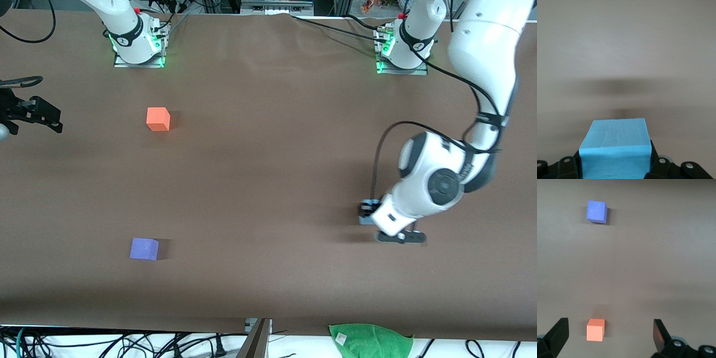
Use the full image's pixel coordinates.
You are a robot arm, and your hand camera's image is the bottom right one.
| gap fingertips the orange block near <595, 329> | 0.430 meters |
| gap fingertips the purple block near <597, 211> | 0.421 meters |
